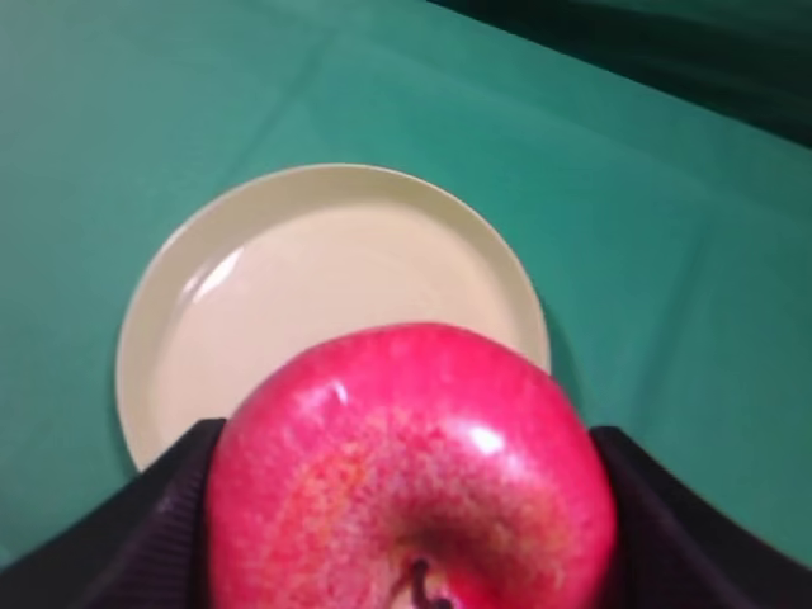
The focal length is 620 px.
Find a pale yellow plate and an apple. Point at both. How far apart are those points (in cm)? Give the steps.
Pale yellow plate: at (317, 279), depth ≈ 30.2 cm
Apple: at (406, 470), depth ≈ 8.5 cm
Gap across the image ≈ 5.2 cm
Depth gap = 30.2 - 8.5 = 21.7 cm
Straight-line distance = √(gap across the image² + depth gap²) = √(5.2² + 21.7²) = 22.3 cm
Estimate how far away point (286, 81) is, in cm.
36.0
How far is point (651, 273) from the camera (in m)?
0.303
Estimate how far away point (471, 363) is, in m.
0.093
